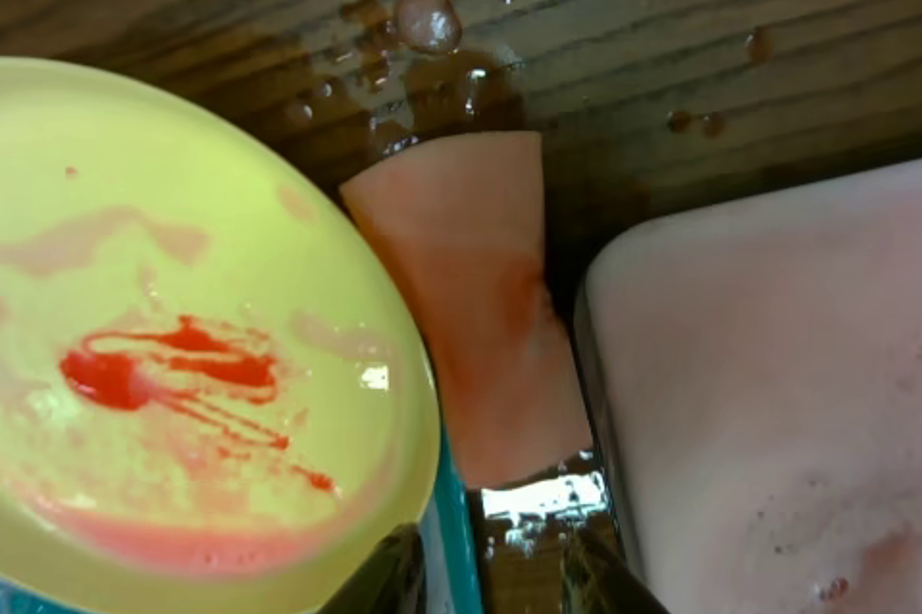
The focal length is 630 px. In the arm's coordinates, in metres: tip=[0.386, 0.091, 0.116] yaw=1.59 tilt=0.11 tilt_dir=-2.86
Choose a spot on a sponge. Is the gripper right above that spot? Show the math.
Sponge: at (468, 297)
Going straight down, the gripper lands at: (501, 365)
Offset right in the picture ≈ -0.009 m
Offset up in the picture ≈ 0.019 m
Picture right, in the arm's axes = (cos(yaw), sin(yaw)) = (cos(1.59), sin(1.59)) = (-0.019, 1.000)
Picture up, in the arm's axes = (-sin(yaw), cos(yaw)) = (-1.000, -0.019)
Move = offset right · picture right + offset up · picture up = -0.009 · (-0.019, 1.000) + 0.019 · (-1.000, -0.019) = (-0.019, -0.009) m
Target = tip + move = (0.386, 0.091) + (-0.019, -0.009) = (0.367, 0.082) m
Length of the move = √((-0.019)² + (-0.009)²) = 0.021 m
Lined up (within 0.02 m)? 0.021 ≥ 0.02, so no
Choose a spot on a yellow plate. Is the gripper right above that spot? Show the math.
Yellow plate: at (131, 335)
Going straight down, the gripper lands at: (501, 365)
Offset right in the picture ≈ -0.112 m
Offset up in the picture ≈ 0.002 m
Picture right, in the arm's axes = (cos(yaw), sin(yaw)) = (cos(1.59), sin(1.59)) = (-0.019, 1.000)
Picture up, in the arm's axes = (-sin(yaw), cos(yaw)) = (-1.000, -0.019)
Move = offset right · picture right + offset up · picture up = -0.112 · (-0.019, 1.000) + 0.002 · (-1.000, -0.019) = (0.000, -0.112) m
Target = tip + move = (0.386, 0.091) + (0.000, -0.112) = (0.386, -0.021) m
Length of the move = √(0.000² + (-0.112)²) = 0.112 m
Lined up (within 0.02 m)? 0.112 ≥ 0.02, so no
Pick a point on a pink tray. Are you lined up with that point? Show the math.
Pink tray: at (844, 374)
Going straight down, the gripper lands at: (501, 365)
Offset right in the picture ≈ 0.106 m
Offset up in the picture ≈ -0.010 m
Picture right, in the arm's axes = (cos(yaw), sin(yaw)) = (cos(1.59), sin(1.59)) = (-0.019, 1.000)
Picture up, in the arm's axes = (-sin(yaw), cos(yaw)) = (-1.000, -0.019)
Move = offset right · picture right + offset up · picture up = 0.106 · (-0.019, 1.000) + (-0.010) · (-1.000, -0.019) = (0.008, 0.106) m
Target = tip + move = (0.386, 0.091) + (0.008, 0.106) = (0.394, 0.197) m
Length of the move = √(0.008² + 0.106²) = 0.106 m
Lined up (within 0.02 m)? 0.106 ≥ 0.02, so no
